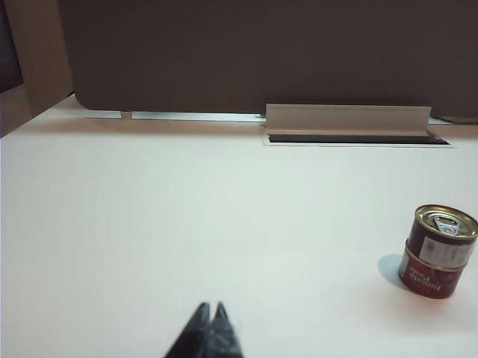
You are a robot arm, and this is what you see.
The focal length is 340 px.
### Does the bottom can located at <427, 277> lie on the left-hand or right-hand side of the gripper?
Right, judging by the image.

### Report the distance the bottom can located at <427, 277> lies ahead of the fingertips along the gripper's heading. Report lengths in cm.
17.6 cm more.

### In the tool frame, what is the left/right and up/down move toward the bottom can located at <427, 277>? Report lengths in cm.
It's 18.1 cm to the right and 15.9 cm down.

